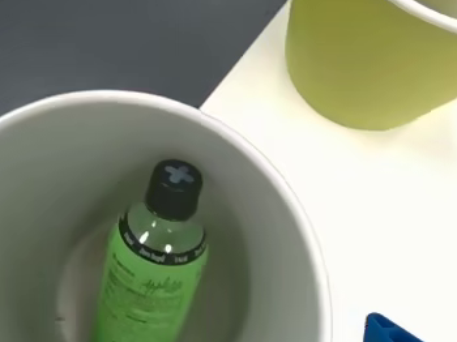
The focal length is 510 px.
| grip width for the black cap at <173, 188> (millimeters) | 30 |
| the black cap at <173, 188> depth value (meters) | 0.291 |
